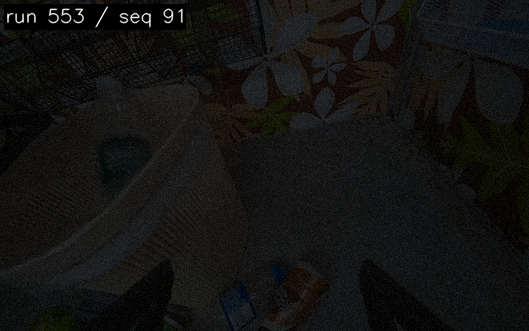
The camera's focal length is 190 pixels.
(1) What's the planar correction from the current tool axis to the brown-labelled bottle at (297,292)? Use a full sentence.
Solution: Aligning the claw with the brown-labelled bottle at (297,292) in the tool frame takes 0.05 m right and 0.20 m down.
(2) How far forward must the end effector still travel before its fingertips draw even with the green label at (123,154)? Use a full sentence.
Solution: Moving straight along its axis, the tool tip reaches the level of the green label at (123,154) after 0.20 m.
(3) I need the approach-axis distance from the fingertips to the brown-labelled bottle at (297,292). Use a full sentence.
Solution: The forward distance from the fingertips along the tool axis to the brown-labelled bottle at (297,292) is 0.11 m.
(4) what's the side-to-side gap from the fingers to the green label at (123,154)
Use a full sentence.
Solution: Compared with the fingertips, the green label at (123,154) sits off to the side by 0.21 m left.
